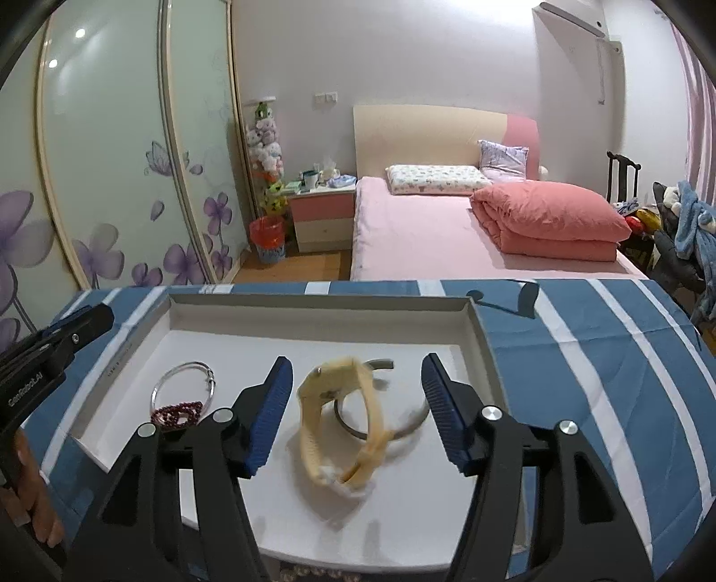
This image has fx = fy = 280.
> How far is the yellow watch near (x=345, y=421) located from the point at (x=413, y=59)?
approx. 221.5 centimeters
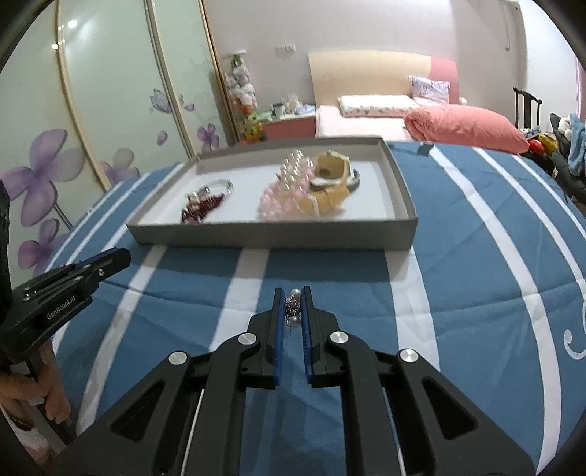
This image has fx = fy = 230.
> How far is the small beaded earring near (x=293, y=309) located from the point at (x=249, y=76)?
approx. 223.0 centimeters
